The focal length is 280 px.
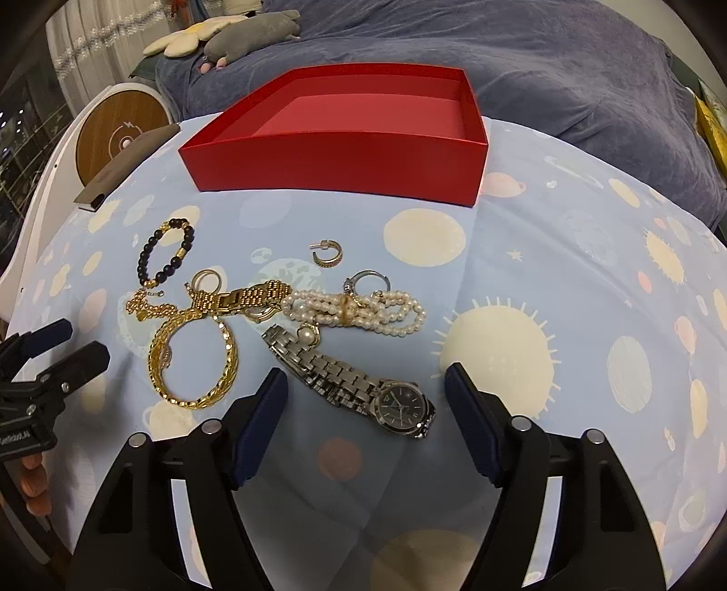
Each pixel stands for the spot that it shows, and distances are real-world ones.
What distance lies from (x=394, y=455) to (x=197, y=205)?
0.787ft

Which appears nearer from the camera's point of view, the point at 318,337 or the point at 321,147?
the point at 318,337

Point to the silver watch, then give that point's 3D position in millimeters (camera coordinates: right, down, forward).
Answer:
(354, 387), at (-4, 39, 115)

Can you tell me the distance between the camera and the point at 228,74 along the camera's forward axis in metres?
0.662

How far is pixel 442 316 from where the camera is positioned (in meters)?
0.137

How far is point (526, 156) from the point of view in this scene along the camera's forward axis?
208mm

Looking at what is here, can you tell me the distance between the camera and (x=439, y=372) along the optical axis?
122mm

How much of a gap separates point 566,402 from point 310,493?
0.418ft

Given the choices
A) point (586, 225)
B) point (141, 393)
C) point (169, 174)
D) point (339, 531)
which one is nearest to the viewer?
point (339, 531)

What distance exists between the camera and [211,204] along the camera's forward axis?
204 mm

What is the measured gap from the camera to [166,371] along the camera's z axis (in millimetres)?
128

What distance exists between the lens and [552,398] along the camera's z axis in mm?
107

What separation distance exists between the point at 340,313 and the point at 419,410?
0.056 metres

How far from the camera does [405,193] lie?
180mm

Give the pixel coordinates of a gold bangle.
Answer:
(195, 359)

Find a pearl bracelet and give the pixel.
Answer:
(354, 312)

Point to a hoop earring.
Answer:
[327,255]

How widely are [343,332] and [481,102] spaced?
2.309 ft

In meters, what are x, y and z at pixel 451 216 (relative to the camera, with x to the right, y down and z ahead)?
(0.057, -0.052, 0.172)

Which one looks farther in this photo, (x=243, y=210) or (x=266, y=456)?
(x=243, y=210)

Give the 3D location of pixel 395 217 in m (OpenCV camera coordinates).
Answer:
(0.021, -0.050, 0.175)

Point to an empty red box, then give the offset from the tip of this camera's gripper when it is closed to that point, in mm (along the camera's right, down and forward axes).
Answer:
[336, 155], offset (-19, -127, 36)
